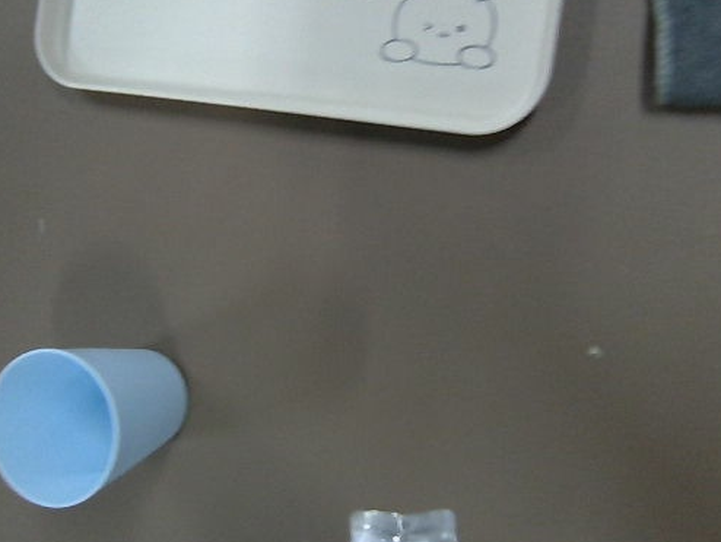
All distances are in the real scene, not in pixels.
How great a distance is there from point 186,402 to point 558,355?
209 millimetres

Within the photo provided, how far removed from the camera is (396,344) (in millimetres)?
360

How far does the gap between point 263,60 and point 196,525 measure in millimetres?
270

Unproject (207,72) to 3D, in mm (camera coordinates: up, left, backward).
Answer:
(115, 89, -388)

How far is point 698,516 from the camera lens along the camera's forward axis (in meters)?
0.32

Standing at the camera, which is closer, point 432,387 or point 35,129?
point 432,387

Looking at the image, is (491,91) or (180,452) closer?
(491,91)

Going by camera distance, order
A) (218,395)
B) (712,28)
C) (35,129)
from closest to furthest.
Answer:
(712,28), (218,395), (35,129)

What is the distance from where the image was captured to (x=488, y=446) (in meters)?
0.35

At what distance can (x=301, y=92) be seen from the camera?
14.66 inches

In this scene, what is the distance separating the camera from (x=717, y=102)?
12.18 inches

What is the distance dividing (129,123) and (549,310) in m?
0.27

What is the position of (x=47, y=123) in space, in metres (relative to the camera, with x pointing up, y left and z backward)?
(0.093, 0.198, -0.421)

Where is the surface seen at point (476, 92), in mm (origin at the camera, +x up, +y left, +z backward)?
(91, -59, -346)

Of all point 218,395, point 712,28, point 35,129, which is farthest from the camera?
point 35,129

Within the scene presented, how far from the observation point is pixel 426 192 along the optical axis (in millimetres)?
355

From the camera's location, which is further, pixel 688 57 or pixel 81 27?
pixel 81 27

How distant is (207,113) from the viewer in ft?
1.28

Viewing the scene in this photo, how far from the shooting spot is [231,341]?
1.268ft

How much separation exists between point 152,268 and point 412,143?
0.17 m

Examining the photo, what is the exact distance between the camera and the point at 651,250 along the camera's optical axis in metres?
0.33

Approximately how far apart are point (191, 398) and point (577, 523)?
218mm

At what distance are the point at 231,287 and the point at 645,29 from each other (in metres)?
0.25
